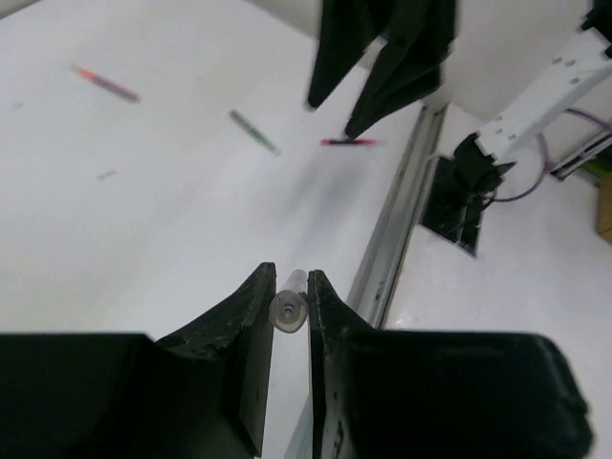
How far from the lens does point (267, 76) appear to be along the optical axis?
28.75 inches

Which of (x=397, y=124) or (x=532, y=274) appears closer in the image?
(x=532, y=274)

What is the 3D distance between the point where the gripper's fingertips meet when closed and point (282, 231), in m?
0.423

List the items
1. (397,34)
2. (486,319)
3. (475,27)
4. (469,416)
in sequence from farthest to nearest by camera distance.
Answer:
(475,27)
(486,319)
(397,34)
(469,416)

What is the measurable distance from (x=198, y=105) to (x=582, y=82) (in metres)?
0.553

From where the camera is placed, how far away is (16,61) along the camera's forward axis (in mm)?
568

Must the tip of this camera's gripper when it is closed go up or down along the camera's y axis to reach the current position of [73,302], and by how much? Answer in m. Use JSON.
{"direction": "down", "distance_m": 0.065}

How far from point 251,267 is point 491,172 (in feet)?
1.325

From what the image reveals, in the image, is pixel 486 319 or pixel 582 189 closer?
pixel 486 319

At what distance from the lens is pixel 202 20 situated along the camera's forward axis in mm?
754

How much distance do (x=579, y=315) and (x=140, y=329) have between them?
0.742 meters

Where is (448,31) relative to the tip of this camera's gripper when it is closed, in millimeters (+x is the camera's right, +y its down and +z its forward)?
(97, -145, 87)

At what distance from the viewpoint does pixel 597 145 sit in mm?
805

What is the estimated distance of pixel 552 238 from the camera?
2.513 ft

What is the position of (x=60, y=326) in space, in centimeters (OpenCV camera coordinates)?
(-27.7, 10.6, 41.9)

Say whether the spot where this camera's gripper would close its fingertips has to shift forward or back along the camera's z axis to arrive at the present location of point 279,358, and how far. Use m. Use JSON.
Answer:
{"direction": "forward", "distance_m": 0.331}

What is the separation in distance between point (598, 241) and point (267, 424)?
2.646ft

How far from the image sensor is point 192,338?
0.252ft

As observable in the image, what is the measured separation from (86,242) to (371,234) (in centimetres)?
41.6

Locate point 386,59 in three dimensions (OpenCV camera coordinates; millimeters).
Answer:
(51, -110, 238)

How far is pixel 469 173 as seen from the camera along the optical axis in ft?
2.025

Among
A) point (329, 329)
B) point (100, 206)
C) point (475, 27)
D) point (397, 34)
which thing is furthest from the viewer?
point (475, 27)

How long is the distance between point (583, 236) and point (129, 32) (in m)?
1.001

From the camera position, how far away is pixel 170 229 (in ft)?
1.697

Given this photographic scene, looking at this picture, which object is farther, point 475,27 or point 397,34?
point 475,27

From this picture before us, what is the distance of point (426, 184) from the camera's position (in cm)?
71.7

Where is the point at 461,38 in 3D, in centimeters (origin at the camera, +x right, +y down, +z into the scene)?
(32.3, -40.4, 77.3)
